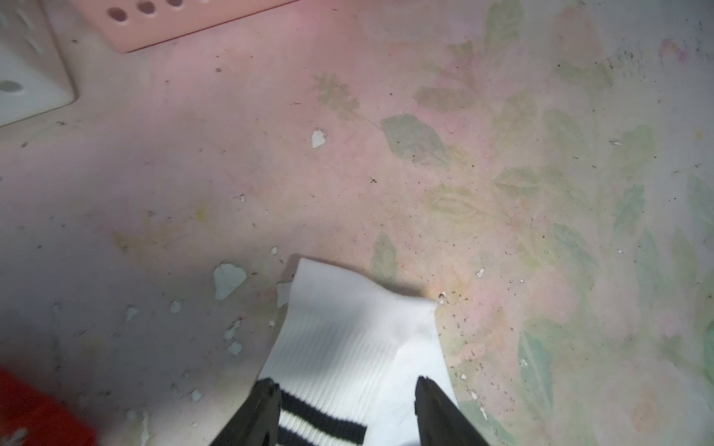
Q1. Please say whether the pink basket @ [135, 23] lies to the right of the robot's hand.
A1. Nope

Q2. The white sock closer than 120 mm to the fingertips?
A2. Yep

Q3. What's the forward offset of the pink basket from the fingertips along the tool axis, in millimeters? No need to be exact.
A3. 105

Q4. Do the fingers need to come up or go down in the wrist cam's view to aim at the pink basket?
A4. up

